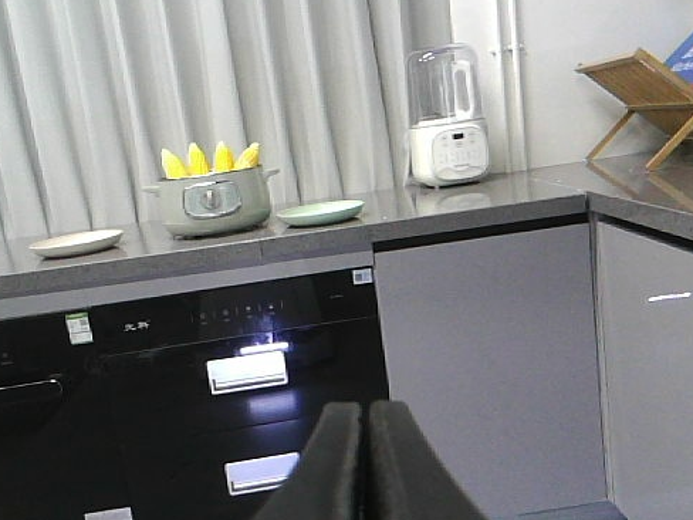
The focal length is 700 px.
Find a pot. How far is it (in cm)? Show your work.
Location: (226, 201)
Edges: (161, 211), (269, 195)
Span in the image = sqrt((269 - 161)^2 + (211 - 195)^2) = 109 px
Real span ≈ 23.7 cm
Distance from the camera = focal length * real span / span in the image = 700 * 23.7 / 109 = 152.2 cm
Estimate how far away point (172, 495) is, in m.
1.550
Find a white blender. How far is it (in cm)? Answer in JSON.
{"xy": [449, 147], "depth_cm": 183.2}
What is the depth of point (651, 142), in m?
2.059
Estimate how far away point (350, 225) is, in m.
1.463
